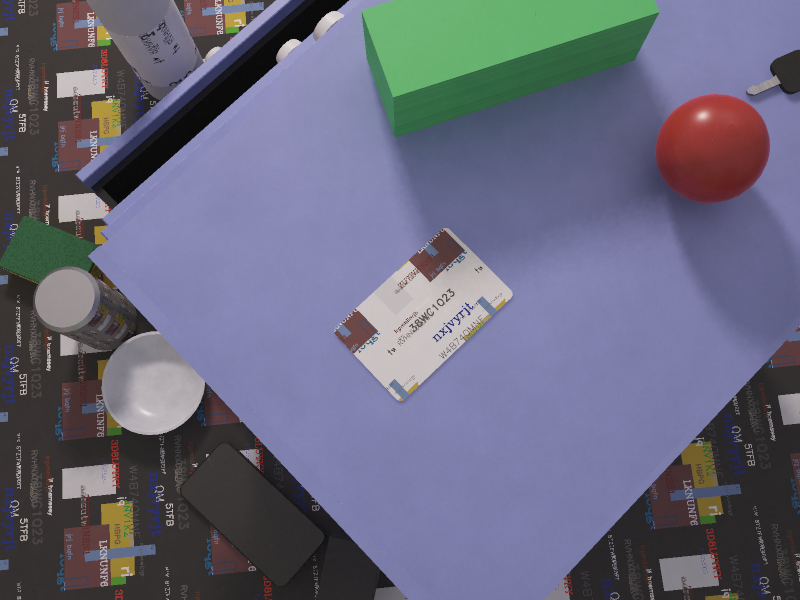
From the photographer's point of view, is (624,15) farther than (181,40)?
No

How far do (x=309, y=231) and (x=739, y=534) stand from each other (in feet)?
2.107

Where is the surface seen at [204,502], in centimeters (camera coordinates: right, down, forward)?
(-20.6, 21.3, 88.7)

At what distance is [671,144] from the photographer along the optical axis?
0.433 meters

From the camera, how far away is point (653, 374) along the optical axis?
1.472 ft

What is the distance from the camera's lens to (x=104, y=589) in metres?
0.877

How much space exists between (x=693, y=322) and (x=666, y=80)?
0.465ft

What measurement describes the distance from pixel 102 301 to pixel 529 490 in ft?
1.775

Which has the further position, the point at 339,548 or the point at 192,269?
the point at 339,548

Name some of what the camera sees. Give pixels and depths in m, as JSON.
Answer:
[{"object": "bowl", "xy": [150, 385], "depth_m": 0.918}, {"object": "phone", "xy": [253, 514], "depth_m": 0.883}]

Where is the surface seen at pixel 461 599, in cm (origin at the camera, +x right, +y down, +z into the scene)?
(3.1, 15.1, 42.6)

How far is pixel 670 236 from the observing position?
0.465 m

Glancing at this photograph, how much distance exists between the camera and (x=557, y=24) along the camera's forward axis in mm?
437

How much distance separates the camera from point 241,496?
0.887 meters

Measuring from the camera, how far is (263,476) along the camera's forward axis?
2.926 feet

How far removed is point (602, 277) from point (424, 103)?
13.5cm

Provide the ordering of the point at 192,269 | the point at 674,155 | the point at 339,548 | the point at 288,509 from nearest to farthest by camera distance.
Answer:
the point at 674,155, the point at 192,269, the point at 339,548, the point at 288,509

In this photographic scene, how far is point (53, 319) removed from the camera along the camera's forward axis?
81.5cm
